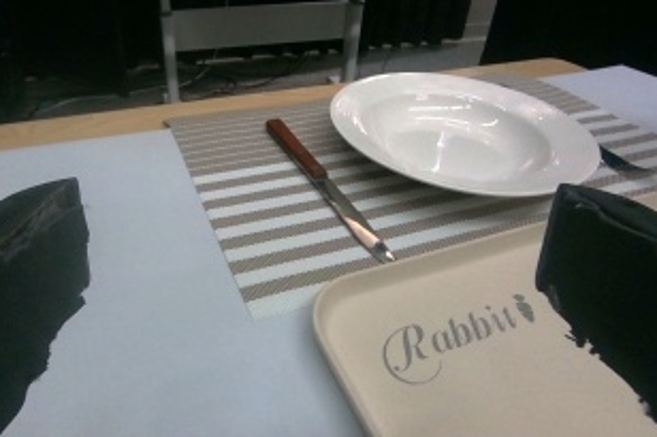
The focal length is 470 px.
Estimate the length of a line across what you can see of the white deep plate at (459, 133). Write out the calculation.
True size ≈ 20.7 cm
Opposite edges: (330, 108), (598, 161)
Apparent size = √((598 - 330)² + (161 - 108)²) = 273 px
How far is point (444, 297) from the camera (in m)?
0.270
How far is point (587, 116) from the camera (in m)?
0.486
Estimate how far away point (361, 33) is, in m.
2.434
